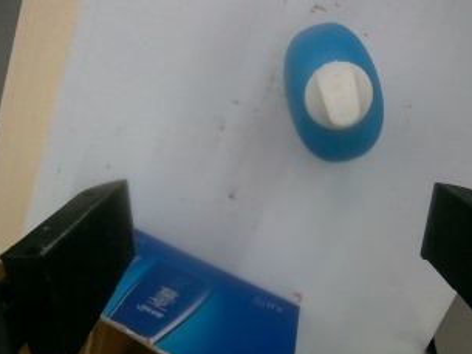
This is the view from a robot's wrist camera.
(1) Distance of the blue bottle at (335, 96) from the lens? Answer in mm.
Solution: In camera coordinates, the blue bottle at (335, 96) has a depth of 157 mm.
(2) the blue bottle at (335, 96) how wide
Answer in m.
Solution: The span of the blue bottle at (335, 96) from edge to edge is 0.047 m.
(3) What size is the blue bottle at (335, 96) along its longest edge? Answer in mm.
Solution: The actual length of the blue bottle at (335, 96) is close to 81 mm.
